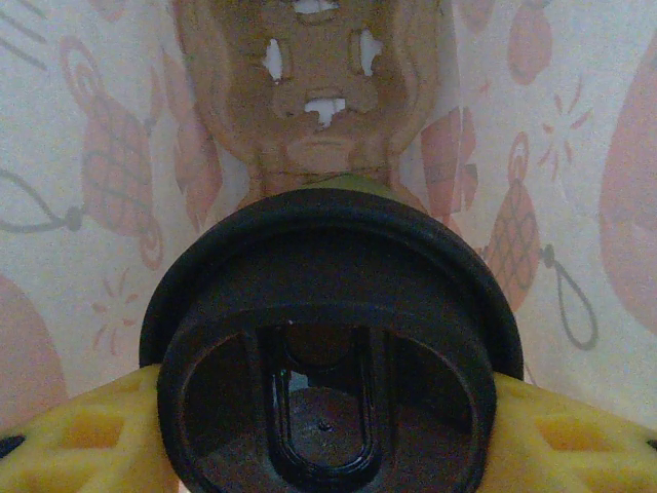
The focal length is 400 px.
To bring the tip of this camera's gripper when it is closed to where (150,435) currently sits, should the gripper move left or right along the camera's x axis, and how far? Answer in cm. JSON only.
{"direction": "left", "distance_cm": 3.4}

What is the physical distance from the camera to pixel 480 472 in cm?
7.8

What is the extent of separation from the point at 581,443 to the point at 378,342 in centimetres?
4.0

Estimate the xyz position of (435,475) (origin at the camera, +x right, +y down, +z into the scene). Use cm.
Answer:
(2.1, 4.7, 8.0)

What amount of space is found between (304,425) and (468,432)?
3.3cm

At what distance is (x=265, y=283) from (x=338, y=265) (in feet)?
0.044

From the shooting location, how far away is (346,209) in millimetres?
79

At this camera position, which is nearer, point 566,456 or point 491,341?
point 566,456

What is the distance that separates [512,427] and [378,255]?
40 mm

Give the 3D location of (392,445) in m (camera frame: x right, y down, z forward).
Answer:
(0.012, 0.041, 0.080)

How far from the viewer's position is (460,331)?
69 millimetres

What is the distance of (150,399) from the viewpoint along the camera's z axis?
0.077 m

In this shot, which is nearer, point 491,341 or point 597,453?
point 597,453

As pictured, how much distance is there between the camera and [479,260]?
3.30 inches

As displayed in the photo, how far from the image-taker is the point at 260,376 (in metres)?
0.076

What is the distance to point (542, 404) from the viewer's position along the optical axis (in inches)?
2.94

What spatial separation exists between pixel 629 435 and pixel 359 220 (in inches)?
2.31

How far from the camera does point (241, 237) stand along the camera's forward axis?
0.081 m

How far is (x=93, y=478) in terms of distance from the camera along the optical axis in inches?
2.28

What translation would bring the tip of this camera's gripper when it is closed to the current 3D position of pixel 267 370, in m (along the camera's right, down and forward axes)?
(-0.013, -0.010, -0.015)

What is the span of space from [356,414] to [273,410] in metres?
0.017

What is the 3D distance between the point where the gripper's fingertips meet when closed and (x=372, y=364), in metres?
0.023

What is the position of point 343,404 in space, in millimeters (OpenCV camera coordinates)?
(2, 33, 83)
